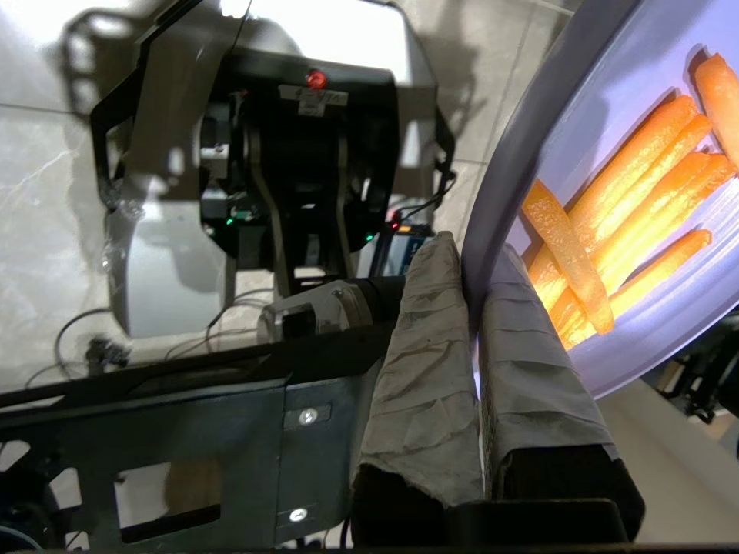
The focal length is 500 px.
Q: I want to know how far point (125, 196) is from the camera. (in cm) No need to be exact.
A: 73 centimetres
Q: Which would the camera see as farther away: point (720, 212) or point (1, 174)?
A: point (1, 174)
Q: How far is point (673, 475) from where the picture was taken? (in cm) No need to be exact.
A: 26 centimetres
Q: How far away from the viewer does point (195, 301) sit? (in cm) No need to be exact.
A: 85 centimetres
